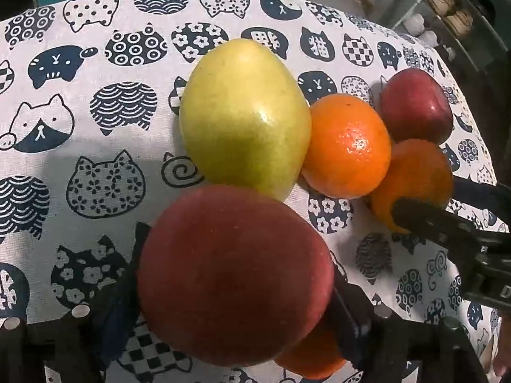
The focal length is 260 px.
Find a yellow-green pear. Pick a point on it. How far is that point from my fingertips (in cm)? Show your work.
Where the fingertips would meet: at (229, 257), depth ≈ 13.1 cm
Yellow-green pear: at (247, 117), depth ≈ 9.9 cm
Forward = object depth - fingertip depth = 9.9 - 13.1 = -3.2 cm
Right of the fingertips ≈ 0.7 cm
Down from the fingertips ≈ -6.3 cm
Straight-line distance = √(forward² + right² + down²) = √((-3.2)² + 0.7² + (-6.3)²) = 7.1 cm
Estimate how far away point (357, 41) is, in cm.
20.6
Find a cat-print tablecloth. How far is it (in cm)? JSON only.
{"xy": [19, 166], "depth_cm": 10.6}
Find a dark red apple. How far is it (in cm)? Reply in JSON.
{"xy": [415, 107], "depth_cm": 16.4}
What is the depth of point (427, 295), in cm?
16.3
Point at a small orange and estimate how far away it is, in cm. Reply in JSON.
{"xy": [313, 358], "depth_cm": 9.3}
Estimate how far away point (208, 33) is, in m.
0.165
